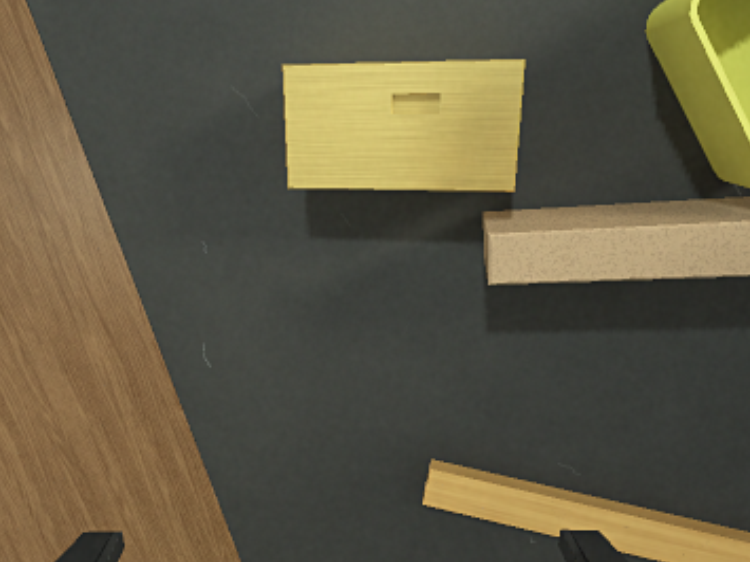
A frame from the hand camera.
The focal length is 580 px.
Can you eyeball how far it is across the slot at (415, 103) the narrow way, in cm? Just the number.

0.6

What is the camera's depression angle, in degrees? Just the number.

72

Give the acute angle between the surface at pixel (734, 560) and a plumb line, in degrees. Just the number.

90

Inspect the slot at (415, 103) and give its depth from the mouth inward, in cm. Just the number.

0.3

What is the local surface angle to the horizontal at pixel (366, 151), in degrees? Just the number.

0

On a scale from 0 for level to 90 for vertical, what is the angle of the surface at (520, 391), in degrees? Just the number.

0

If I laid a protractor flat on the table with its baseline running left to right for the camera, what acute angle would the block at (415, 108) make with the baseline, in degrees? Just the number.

0

